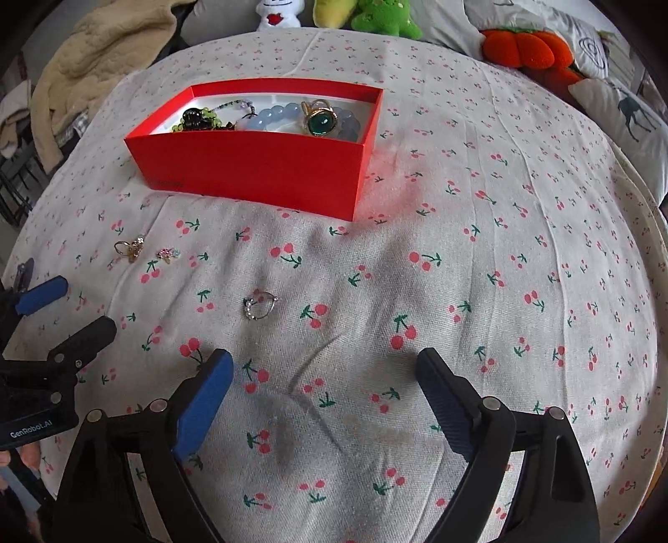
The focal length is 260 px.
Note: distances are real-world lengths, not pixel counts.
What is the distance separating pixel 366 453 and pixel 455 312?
3.27 inches

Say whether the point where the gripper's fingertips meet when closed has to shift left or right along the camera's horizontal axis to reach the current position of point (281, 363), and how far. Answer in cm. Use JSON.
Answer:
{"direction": "left", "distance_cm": 2.2}

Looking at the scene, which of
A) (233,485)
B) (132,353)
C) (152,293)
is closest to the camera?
(233,485)

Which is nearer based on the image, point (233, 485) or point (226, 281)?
point (233, 485)

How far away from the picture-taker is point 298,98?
16.5 cm

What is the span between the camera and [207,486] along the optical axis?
77mm

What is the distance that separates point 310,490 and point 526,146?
1.218 ft

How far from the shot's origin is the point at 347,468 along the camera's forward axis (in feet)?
0.276

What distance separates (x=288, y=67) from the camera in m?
0.285

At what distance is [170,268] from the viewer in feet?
0.464

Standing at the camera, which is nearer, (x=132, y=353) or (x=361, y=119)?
(x=132, y=353)

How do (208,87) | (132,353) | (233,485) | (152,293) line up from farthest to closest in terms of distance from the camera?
1. (208,87)
2. (152,293)
3. (132,353)
4. (233,485)

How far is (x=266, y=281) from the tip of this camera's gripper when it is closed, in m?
0.051

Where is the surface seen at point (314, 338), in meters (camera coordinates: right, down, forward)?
(-0.006, 0.027, 0.119)

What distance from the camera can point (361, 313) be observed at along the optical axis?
126 millimetres

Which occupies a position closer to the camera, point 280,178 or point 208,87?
point 280,178

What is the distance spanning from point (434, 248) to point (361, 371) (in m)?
0.081

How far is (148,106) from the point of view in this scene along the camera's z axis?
0.928ft

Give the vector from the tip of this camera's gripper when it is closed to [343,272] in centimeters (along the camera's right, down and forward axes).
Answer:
(0.8, -4.2, 0.9)

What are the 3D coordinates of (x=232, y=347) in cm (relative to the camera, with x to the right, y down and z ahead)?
(-4.7, 3.3, 11.9)

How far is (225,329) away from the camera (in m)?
0.124

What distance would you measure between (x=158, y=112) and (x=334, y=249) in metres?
0.193

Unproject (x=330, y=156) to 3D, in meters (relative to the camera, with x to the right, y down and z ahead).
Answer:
(0.002, -0.063, 0.118)

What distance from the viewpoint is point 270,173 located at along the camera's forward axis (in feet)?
0.453

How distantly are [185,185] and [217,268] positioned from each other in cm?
8.0

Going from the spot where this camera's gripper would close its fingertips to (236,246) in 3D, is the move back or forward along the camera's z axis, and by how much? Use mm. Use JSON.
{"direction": "forward", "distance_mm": 20}

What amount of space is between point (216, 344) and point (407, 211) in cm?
13.5
